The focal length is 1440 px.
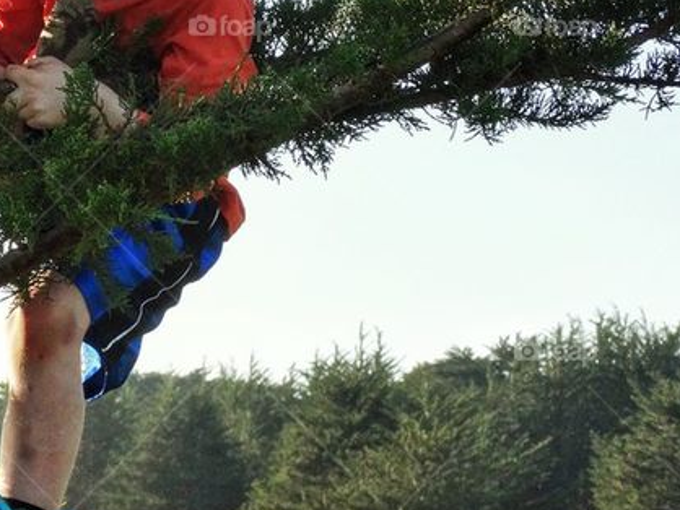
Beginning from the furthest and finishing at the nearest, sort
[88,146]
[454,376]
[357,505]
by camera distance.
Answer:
[454,376] → [357,505] → [88,146]

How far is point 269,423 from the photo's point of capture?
1598 inches

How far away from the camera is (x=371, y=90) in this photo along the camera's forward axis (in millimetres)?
4101

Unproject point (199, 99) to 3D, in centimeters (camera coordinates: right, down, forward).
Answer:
(-38, -42, 385)

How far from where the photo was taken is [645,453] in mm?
36407

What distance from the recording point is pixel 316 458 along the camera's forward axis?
3646 cm

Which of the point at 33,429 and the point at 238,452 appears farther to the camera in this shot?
the point at 238,452

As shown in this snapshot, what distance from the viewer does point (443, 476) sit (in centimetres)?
3314

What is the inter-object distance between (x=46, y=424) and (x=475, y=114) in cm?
152

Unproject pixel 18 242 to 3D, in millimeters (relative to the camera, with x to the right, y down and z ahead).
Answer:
(-843, -29, 3725)

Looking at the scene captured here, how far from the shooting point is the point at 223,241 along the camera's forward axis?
188 inches

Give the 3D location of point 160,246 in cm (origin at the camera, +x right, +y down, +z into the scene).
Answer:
(-47, -2, 377)

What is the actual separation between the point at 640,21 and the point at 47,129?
1.73m

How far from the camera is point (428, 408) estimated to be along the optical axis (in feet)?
114

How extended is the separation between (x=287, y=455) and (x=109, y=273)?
33034mm

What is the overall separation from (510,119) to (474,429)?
102 feet

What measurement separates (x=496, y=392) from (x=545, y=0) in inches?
1410

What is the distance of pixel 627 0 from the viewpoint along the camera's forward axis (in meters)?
4.06

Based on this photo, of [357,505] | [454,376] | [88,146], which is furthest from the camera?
[454,376]

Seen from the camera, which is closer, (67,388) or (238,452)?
(67,388)

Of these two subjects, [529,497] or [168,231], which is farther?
[529,497]

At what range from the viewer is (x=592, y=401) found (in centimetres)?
3999

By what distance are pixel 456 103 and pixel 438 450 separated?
29.9 m
